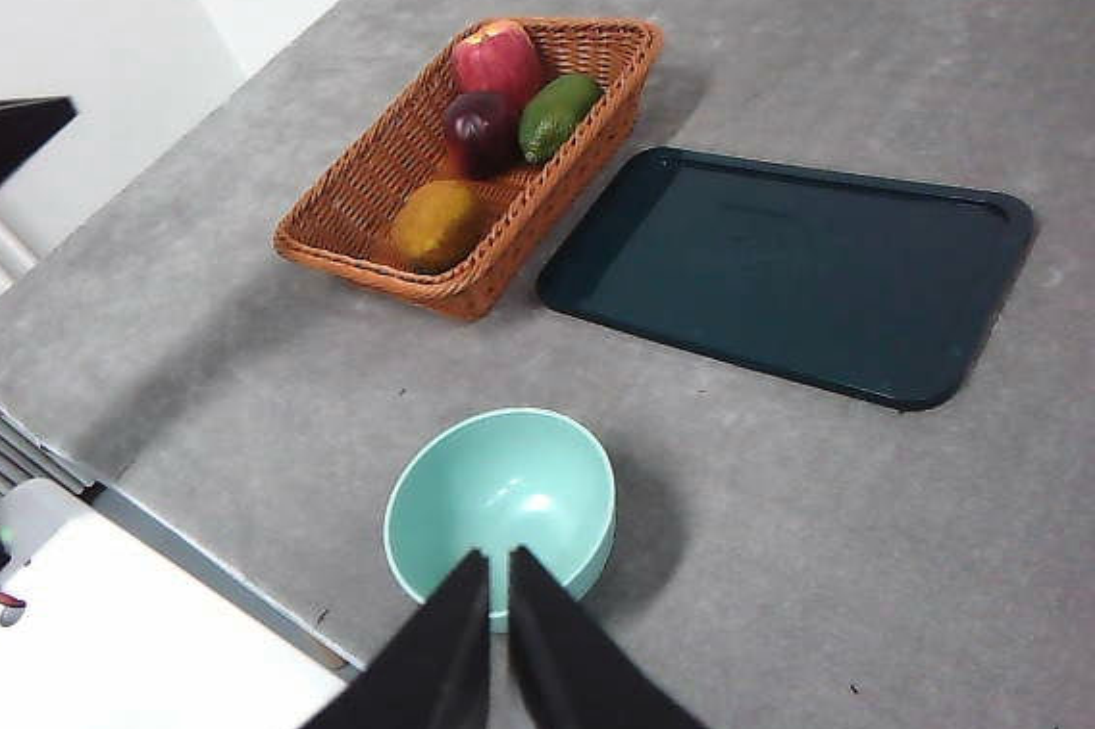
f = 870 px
What's the biggest dimension of the dark tray at (x=857, y=285)? approximately 26.8 cm
